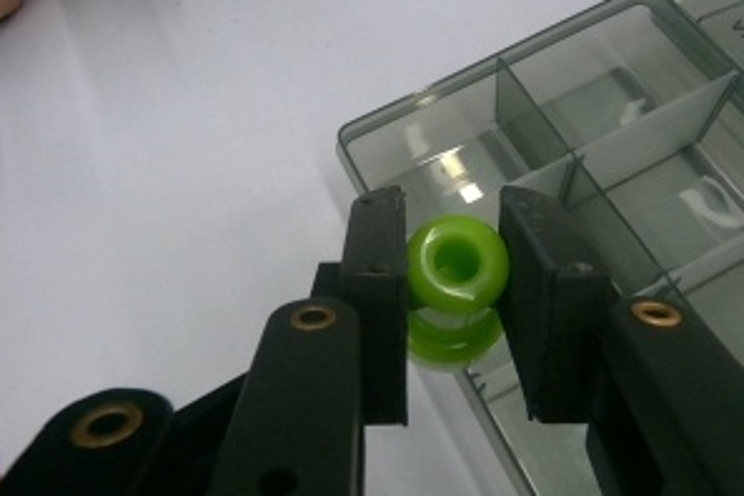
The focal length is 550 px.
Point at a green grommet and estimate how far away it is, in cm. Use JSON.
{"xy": [454, 251], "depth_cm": 10.0}
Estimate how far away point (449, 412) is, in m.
0.187
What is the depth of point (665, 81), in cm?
22.9
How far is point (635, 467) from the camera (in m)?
0.067
